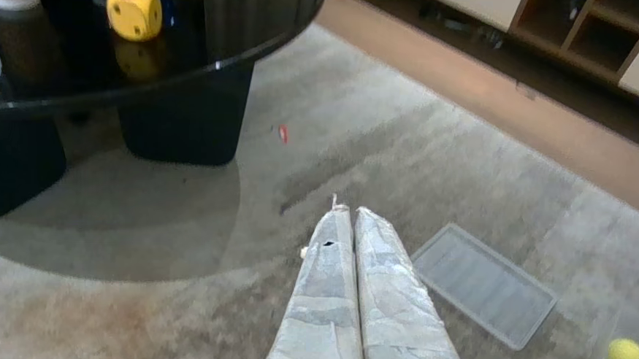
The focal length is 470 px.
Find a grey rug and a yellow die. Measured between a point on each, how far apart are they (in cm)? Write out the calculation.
Grey rug: pixel (58, 334), depth ≈ 77.8 cm
Yellow die: pixel (135, 8), depth ≈ 54.6 cm
Difference in the image plane ≈ 47.1 cm
Depth difference = 77.8 - 54.6 = 23.2 cm
Distance = sqrt(difference in the image plane^2 + depth difference^2) = sqrt(47.1^2 + 23.2^2) = 52.5 cm
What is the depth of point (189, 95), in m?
0.925
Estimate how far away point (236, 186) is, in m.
1.053
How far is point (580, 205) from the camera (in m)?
1.159
